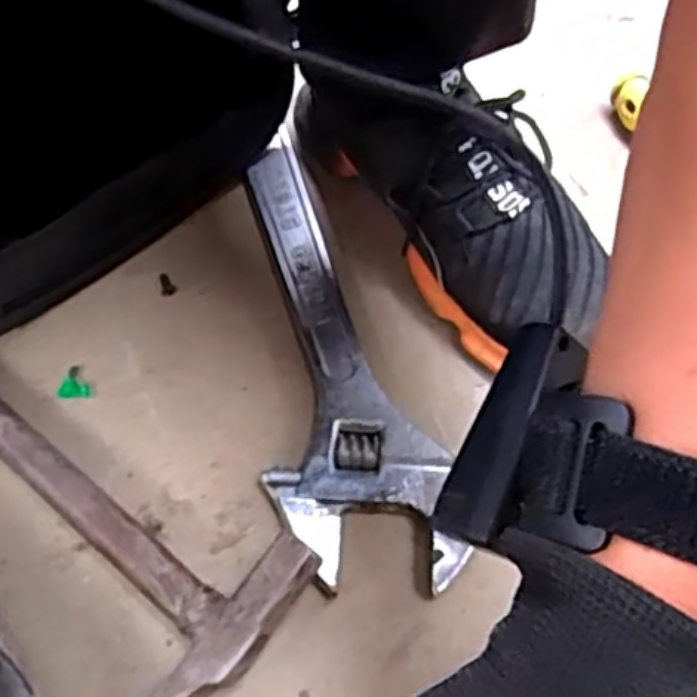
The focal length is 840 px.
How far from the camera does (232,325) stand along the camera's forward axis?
514 mm

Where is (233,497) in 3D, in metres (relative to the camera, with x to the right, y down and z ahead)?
(-0.063, 0.081, 0.461)

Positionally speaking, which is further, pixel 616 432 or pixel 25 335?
pixel 25 335

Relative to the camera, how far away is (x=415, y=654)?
41.4 cm

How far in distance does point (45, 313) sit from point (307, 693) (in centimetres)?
26.9

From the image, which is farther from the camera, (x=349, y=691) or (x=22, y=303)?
(x=22, y=303)

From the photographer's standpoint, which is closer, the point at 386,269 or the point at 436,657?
the point at 436,657

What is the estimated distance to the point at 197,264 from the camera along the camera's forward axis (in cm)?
53.0

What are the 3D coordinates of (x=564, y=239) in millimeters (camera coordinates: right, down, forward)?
(120, -61, 464)

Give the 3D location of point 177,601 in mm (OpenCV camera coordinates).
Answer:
(-82, 121, 404)

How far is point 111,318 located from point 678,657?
0.412 meters

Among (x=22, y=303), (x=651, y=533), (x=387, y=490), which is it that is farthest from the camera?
(x=22, y=303)

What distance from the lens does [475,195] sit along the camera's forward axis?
46.0 centimetres

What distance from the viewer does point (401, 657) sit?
0.415 metres

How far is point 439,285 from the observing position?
484 mm

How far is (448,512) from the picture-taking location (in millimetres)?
252

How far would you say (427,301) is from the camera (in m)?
0.504

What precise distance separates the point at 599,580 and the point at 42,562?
352 mm

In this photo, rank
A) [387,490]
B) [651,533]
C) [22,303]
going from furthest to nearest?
[22,303]
[387,490]
[651,533]

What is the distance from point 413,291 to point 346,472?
0.433 feet

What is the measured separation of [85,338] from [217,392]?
3.42 inches

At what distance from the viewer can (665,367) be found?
7.14 inches

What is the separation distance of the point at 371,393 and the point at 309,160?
0.182 metres
